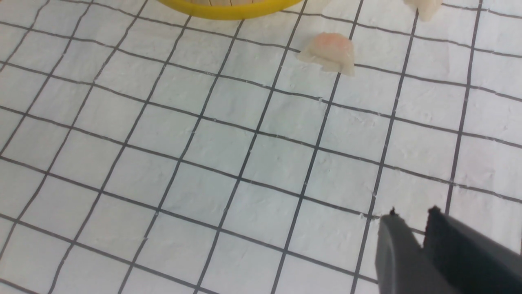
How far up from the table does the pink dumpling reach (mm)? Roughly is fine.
approx. 17 mm
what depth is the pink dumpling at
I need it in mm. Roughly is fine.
approx. 297 mm
